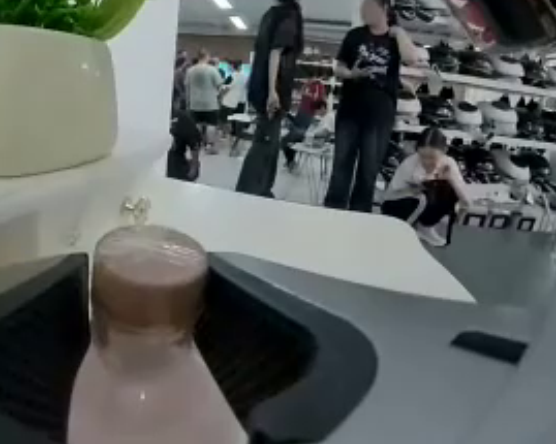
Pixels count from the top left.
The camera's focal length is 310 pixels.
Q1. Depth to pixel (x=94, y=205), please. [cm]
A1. I'd say 19.4 centimetres.

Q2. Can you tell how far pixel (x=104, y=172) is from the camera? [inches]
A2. I'd say 6.8 inches.

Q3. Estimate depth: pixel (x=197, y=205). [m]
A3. Close to 0.386 metres.

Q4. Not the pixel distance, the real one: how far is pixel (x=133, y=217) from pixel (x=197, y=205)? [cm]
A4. The distance is about 13.9 centimetres.

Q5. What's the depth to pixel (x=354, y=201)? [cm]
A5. Around 228.8 centimetres.

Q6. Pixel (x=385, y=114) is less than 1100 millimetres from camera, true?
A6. No.

